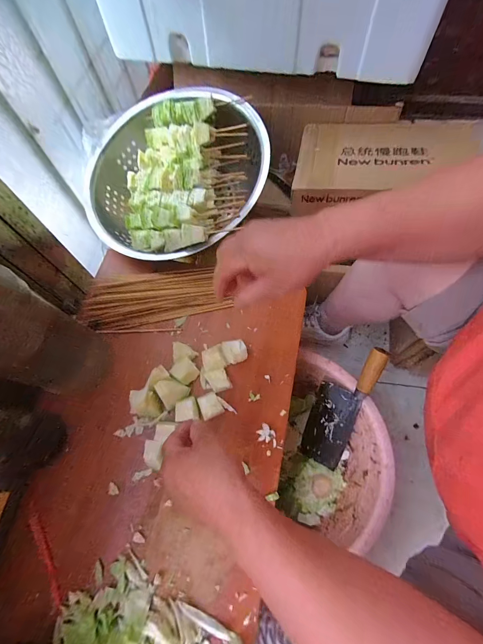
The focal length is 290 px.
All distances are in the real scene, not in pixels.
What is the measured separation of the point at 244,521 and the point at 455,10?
4.151 ft

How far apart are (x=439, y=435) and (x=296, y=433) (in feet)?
1.209

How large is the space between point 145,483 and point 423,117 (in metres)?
1.438

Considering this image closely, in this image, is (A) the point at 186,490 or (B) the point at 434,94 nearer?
(A) the point at 186,490

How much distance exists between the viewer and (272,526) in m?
0.229

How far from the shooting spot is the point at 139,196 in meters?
0.511

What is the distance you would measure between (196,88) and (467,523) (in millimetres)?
741

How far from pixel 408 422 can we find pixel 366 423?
0.673 feet

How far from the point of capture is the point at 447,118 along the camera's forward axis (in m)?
1.085

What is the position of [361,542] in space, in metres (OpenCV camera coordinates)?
(0.187, 0.344, 0.453)

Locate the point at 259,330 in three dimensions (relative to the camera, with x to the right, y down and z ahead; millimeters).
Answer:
(31, 14, 505)

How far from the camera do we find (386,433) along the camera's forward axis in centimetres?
51.9

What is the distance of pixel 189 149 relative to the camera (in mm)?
540

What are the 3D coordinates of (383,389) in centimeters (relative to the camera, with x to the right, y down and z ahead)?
(35.2, 16.9, 72.3)

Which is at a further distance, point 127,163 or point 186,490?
point 127,163

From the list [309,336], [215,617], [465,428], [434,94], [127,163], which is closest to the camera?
[465,428]

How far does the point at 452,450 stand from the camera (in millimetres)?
274

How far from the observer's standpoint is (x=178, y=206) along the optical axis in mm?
481

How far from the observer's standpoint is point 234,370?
0.470m

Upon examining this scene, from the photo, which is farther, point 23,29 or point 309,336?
point 309,336

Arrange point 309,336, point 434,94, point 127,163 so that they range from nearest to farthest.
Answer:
1. point 127,163
2. point 309,336
3. point 434,94

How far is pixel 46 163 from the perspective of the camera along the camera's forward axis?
0.511m

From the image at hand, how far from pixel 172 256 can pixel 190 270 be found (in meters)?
0.046
